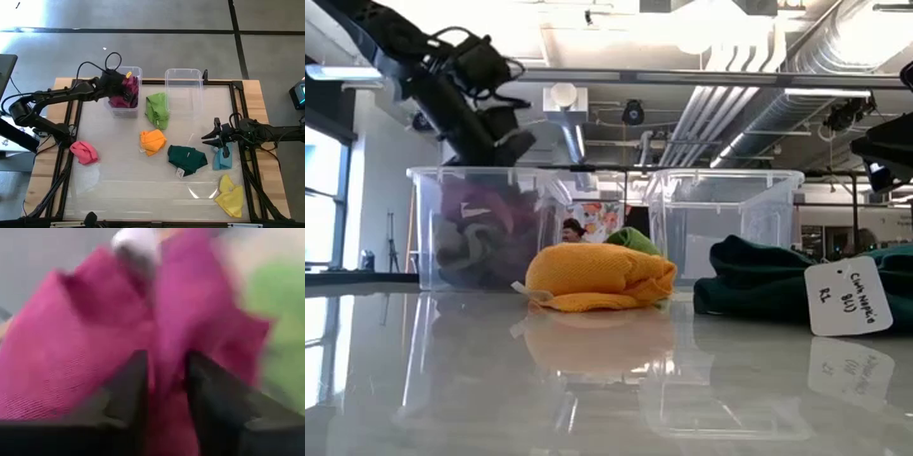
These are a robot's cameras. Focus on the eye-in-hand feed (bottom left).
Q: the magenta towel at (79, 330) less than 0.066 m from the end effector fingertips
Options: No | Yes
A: Yes
